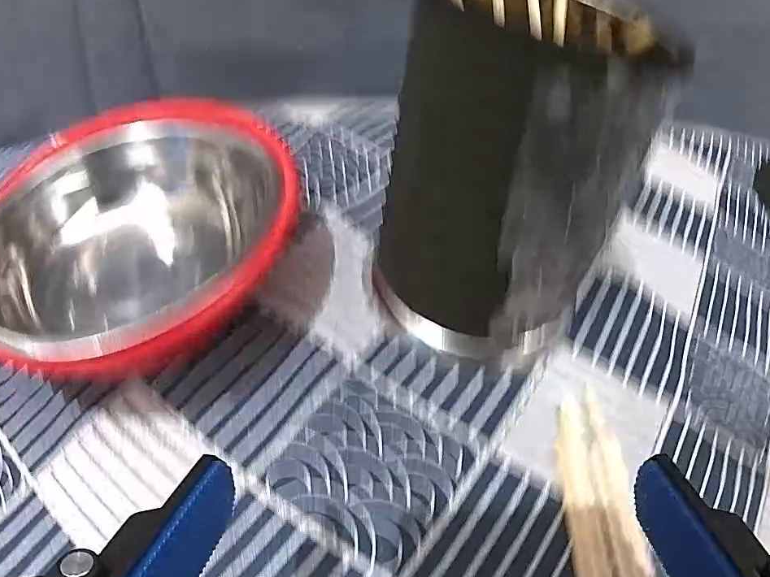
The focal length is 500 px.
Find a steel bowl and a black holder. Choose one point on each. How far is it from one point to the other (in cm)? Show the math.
Steel bowl: at (132, 236), depth: about 23.8 cm
Black holder: at (521, 136), depth: about 14.7 cm
Difference in the image plane: about 19.2 cm
Depth difference = 23.8 - 14.7 = 9.1 cm
Straight-line distance = sqrt(difference in the image plane^2 + depth difference^2) = sqrt(19.2^2 + 9.1^2) = 21.2 cm
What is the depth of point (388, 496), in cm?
19.7
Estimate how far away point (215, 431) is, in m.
0.20
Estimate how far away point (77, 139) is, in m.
0.23
